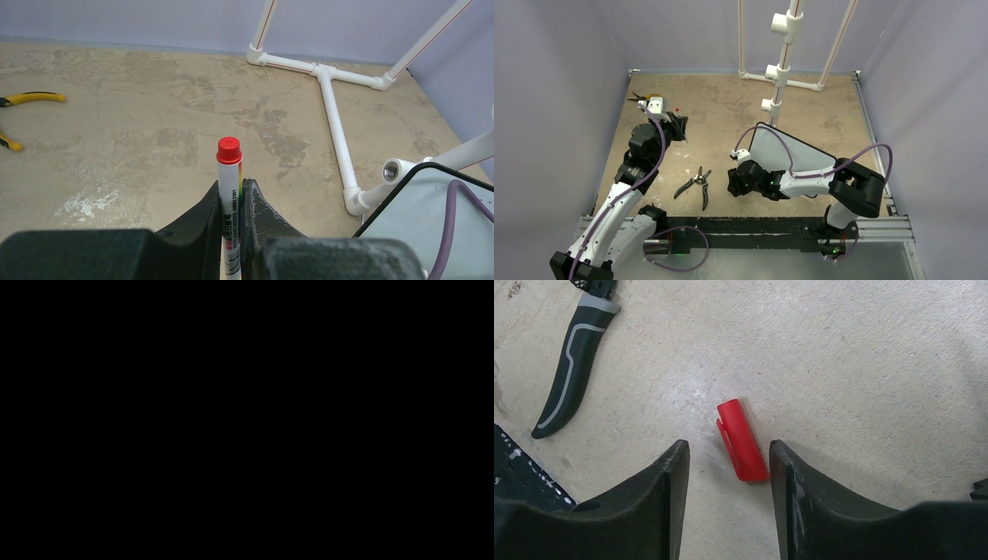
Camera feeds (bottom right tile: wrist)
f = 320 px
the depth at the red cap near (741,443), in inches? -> I'd estimate 6.1 inches.
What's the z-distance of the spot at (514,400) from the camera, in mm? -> I'd estimate 211 millimetres.
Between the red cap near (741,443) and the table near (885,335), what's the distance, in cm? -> Somewhere around 8.0 centimetres.
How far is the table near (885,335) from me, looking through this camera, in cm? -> The camera is 13.3 centimetres from the table near (885,335).
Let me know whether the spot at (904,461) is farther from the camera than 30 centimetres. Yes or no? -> No.
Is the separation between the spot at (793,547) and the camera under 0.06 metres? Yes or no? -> No.
